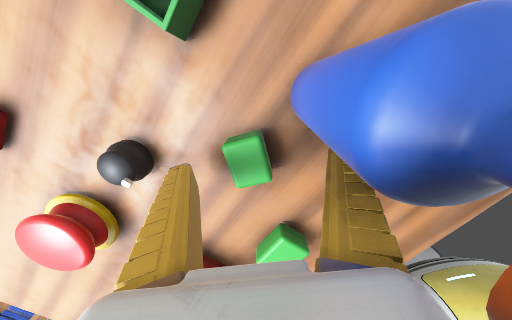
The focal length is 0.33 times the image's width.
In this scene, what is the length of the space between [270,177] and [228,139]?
5.4 centimetres

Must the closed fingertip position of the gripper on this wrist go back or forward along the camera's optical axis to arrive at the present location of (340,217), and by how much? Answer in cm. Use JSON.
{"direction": "back", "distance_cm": 9.5}

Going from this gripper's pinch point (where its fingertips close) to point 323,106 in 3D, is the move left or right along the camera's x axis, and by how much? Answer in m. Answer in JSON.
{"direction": "right", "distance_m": 0.025}

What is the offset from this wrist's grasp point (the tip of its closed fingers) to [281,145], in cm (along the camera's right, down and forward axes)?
(2.3, -2.0, 2.0)

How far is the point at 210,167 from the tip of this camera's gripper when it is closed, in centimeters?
6.2

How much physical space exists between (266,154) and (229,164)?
35mm

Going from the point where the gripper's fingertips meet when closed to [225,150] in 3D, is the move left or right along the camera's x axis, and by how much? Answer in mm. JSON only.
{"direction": "left", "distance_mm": 31}

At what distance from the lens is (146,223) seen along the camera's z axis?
0.09 metres

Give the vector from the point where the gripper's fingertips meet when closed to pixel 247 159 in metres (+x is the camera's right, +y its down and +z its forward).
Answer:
(-0.011, -0.006, -0.003)

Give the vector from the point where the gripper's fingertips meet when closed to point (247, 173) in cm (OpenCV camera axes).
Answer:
(-1.1, 0.7, 0.2)

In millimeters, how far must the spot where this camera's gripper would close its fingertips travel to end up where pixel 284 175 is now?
45

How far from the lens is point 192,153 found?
19.5 centimetres

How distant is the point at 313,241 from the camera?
238mm

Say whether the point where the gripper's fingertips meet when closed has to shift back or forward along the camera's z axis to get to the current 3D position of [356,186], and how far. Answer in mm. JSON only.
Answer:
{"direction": "back", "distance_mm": 80}

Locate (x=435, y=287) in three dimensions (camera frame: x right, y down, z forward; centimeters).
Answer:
(26.5, 18.8, 27.0)

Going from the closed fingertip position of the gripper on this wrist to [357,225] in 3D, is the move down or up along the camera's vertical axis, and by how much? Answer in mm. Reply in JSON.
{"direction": "down", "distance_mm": 19}

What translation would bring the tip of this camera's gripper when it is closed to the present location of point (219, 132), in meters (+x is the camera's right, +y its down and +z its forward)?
(-0.040, -0.033, 0.017)

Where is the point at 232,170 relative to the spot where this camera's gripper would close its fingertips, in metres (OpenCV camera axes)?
(-0.025, 0.004, 0.002)

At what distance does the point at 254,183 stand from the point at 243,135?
4.7cm

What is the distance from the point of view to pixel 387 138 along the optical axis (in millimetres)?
47
